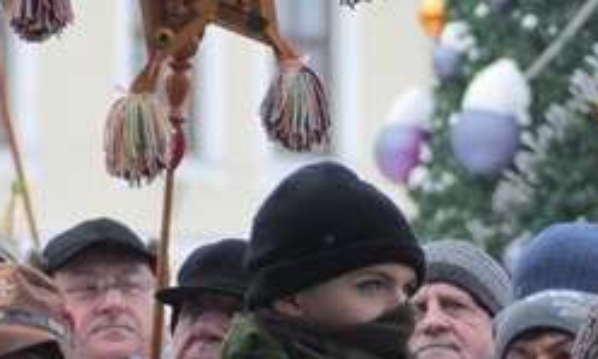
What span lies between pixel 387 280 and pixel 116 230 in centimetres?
449

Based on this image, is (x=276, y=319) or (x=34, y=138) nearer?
(x=276, y=319)

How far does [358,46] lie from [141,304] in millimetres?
42267

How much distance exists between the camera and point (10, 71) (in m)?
51.9

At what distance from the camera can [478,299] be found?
10.6m

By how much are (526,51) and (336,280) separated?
410 inches

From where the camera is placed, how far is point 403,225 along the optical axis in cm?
662

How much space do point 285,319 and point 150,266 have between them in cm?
478

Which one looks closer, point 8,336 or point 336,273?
point 336,273

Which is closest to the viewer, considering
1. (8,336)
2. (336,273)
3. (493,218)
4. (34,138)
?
(336,273)

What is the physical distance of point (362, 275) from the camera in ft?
21.6

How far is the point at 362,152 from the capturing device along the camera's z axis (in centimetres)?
5283

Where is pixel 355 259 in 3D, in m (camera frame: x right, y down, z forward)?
(0.08, 0.11, 6.54)

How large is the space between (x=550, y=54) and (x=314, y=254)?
1032cm

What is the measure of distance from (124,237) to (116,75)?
4108 centimetres

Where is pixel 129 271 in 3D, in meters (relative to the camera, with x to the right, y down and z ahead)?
(-0.41, 0.22, 11.09)

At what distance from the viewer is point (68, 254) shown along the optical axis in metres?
11.0

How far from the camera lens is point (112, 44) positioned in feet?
170

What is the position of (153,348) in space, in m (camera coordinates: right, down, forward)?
(-0.25, 0.29, 7.97)

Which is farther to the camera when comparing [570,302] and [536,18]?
[536,18]

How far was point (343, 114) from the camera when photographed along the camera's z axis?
176 feet

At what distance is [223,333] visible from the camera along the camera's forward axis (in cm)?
899

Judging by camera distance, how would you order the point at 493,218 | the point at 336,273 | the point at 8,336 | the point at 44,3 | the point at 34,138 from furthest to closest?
1. the point at 34,138
2. the point at 493,218
3. the point at 8,336
4. the point at 44,3
5. the point at 336,273
